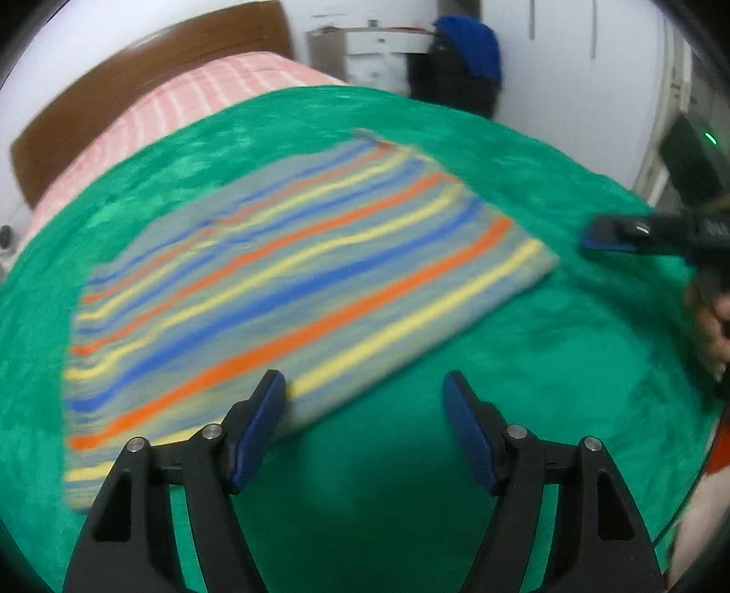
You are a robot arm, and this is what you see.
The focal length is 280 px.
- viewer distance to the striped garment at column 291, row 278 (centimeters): 18
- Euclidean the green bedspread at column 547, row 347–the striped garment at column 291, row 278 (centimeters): 16
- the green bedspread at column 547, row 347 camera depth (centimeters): 14
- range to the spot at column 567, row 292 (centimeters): 16
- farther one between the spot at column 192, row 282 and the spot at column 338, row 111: spot at column 338, row 111
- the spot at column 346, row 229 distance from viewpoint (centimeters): 20
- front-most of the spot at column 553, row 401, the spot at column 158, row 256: spot at column 553, row 401
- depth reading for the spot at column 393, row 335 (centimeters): 14
